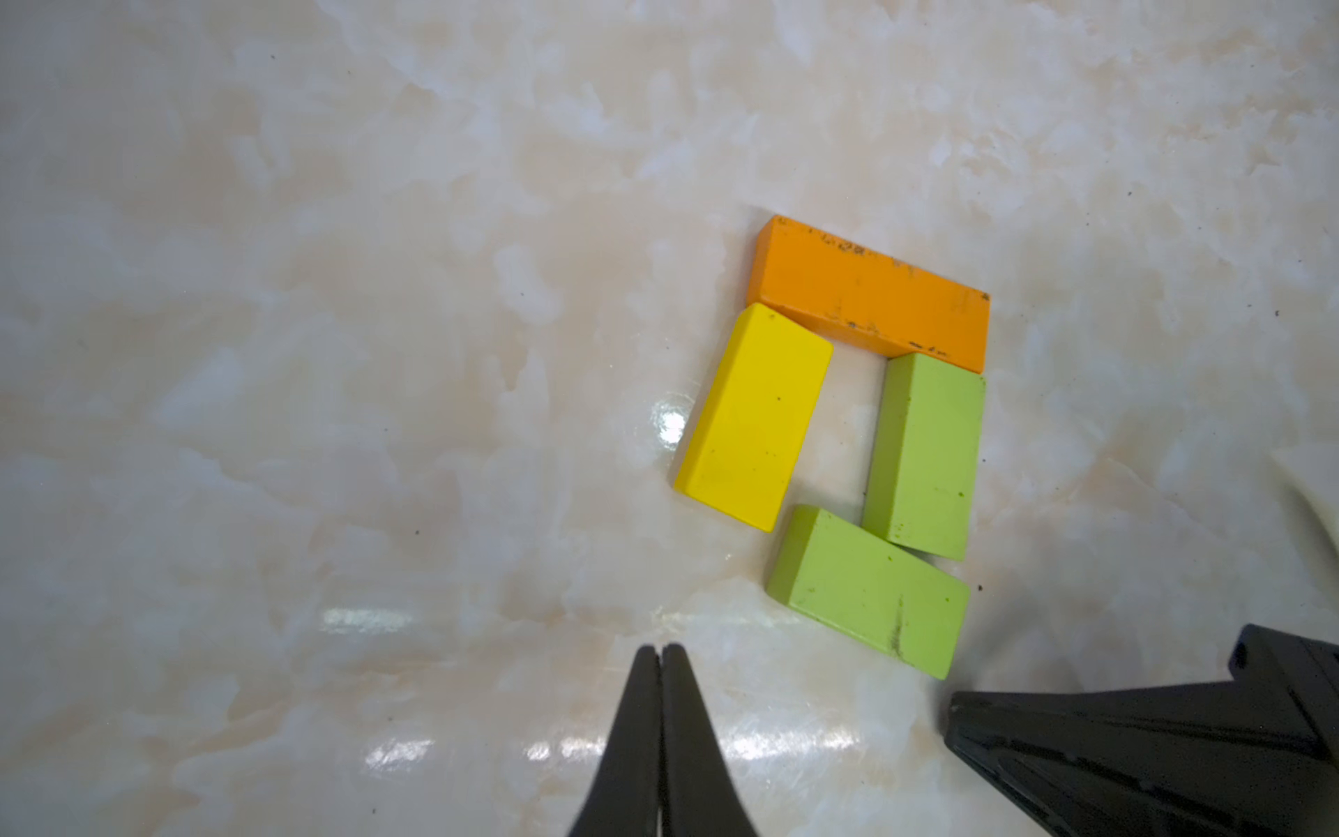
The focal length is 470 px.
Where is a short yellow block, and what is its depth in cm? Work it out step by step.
Position in the image: (754, 418)
Opposite edges: (721, 512), (789, 319)
Apparent size = sqrt((789 - 721)**2 + (512 - 319)**2) = 205 px
Real size ~ 6.0 cm
Distance = focal length * real size / apparent size = 470 * 6.0 / 205 = 13.8 cm
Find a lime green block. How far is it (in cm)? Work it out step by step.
Position in the image: (923, 454)
Opposite edges: (912, 548), (939, 360)
Apparent size = sqrt((939 - 912)**2 + (548 - 360)**2) = 190 px
Real size ~ 5.9 cm
Distance = focal length * real size / apparent size = 470 * 5.9 / 190 = 14.6 cm
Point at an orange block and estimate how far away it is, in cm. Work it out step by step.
Position in the image: (867, 294)
Opposite edges: (754, 257), (985, 345)
Apparent size = sqrt((985 - 754)**2 + (345 - 257)**2) = 247 px
Real size ~ 8.8 cm
Distance = focal length * real size / apparent size = 470 * 8.8 / 247 = 16.7 cm
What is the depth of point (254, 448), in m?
0.124
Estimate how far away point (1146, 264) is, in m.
0.206
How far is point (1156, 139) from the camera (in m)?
0.217
